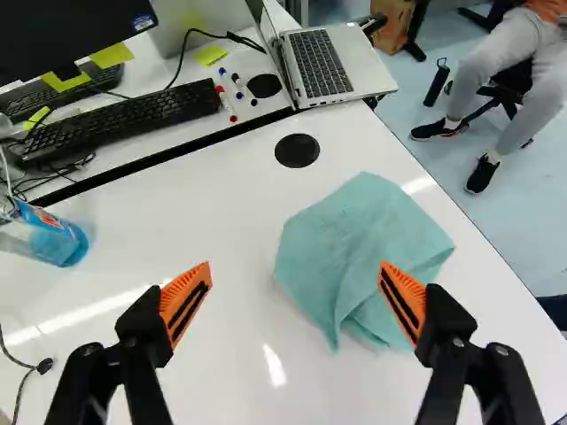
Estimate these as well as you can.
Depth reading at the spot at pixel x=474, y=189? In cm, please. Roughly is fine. 117
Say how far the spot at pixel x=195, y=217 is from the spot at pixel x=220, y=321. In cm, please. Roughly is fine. 18
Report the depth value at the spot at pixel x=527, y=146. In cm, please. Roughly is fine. 131
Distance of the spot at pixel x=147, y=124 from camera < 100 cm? Yes.
